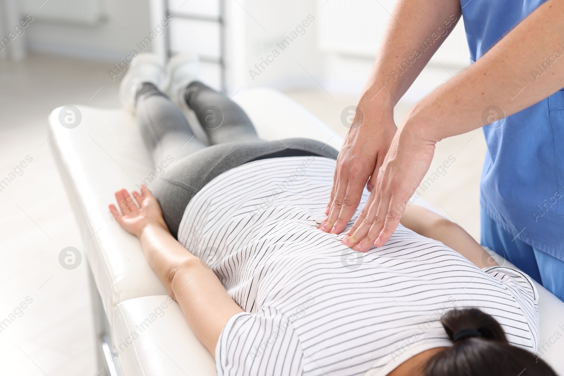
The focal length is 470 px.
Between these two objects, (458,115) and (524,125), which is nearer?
(458,115)

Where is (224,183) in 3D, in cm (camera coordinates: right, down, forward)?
(-14, -1, 118)

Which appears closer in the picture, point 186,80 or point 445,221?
point 445,221

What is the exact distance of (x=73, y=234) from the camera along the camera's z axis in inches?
80.9

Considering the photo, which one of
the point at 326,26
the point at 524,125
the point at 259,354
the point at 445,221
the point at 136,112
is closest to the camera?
the point at 259,354

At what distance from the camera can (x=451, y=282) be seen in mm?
824

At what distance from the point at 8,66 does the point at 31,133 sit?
154 centimetres

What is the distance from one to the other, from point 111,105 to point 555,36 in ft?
10.8

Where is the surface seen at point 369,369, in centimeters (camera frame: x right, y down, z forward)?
(14, 29, 74)

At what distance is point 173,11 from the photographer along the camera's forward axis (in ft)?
12.2

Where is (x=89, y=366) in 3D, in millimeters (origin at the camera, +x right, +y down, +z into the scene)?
(-615, 572, 1498)

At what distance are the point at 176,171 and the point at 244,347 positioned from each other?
0.62m

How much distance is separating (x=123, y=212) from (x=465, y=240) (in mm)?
857

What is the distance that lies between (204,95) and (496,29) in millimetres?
1085

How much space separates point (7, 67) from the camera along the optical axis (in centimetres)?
405

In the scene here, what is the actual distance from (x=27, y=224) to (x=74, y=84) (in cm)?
200

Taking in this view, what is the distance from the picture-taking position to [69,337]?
1588mm

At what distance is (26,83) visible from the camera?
12.2 feet

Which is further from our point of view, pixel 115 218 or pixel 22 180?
pixel 22 180

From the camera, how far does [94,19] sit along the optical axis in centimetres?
420

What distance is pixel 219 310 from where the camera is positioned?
888 mm

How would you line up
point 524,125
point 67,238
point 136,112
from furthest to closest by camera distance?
point 67,238, point 136,112, point 524,125

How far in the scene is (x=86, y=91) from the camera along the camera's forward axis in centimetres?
365
